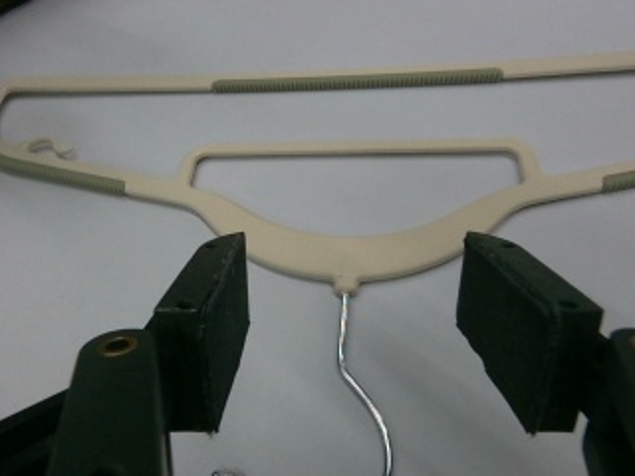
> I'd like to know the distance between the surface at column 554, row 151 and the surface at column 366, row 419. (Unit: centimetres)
13.9 cm
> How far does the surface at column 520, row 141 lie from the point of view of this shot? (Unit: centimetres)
18.8 cm
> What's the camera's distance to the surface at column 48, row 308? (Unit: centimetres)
16.4 cm
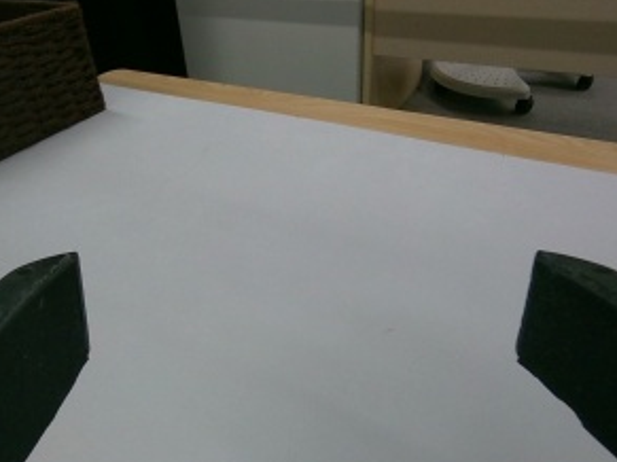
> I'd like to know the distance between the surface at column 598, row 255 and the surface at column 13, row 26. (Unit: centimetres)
52.1 cm
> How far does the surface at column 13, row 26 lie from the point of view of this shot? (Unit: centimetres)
41.7 cm
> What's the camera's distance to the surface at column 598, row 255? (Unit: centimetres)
30.2 cm
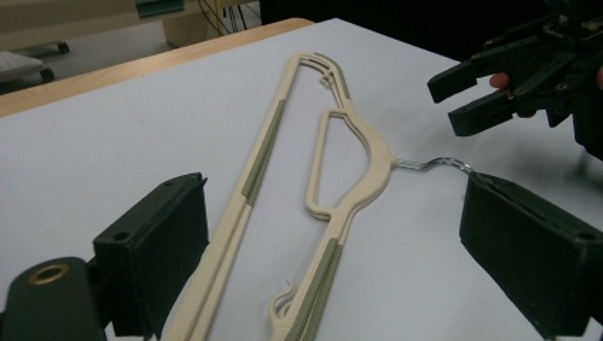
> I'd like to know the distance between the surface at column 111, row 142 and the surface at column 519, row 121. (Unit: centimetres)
44.9 cm
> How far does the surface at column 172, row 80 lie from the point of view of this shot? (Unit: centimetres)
38.7 cm
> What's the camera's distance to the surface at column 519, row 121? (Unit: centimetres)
36.6 cm
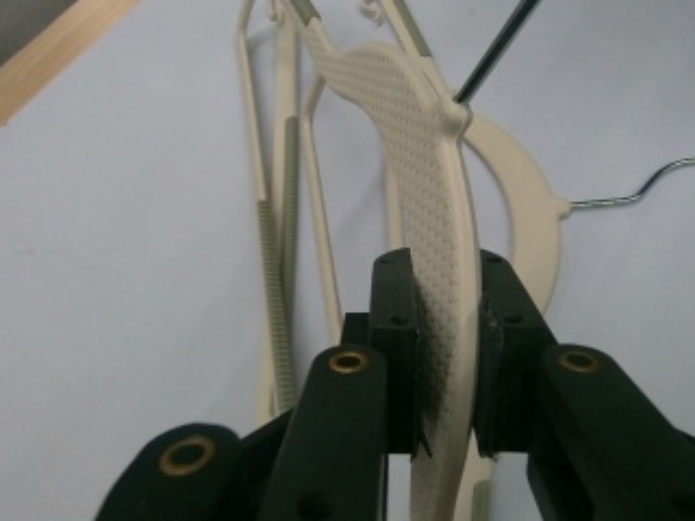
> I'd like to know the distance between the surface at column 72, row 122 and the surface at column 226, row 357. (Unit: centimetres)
18.9 cm
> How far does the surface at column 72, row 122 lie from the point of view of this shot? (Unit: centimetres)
29.1 cm
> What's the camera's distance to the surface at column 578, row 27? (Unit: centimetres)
22.4 cm
